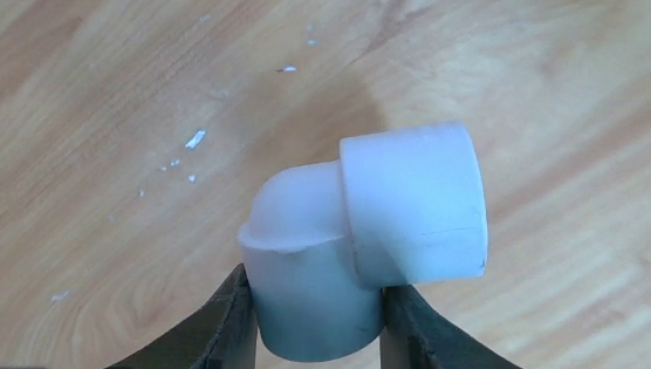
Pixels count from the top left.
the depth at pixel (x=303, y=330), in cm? 12.0 centimetres
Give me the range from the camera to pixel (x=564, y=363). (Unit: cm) 20.2 centimetres
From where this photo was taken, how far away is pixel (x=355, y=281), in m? 0.117 metres
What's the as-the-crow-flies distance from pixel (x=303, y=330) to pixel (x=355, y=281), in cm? 1.8 centimetres
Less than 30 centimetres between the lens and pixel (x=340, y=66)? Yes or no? yes
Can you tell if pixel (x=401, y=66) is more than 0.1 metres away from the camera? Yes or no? yes
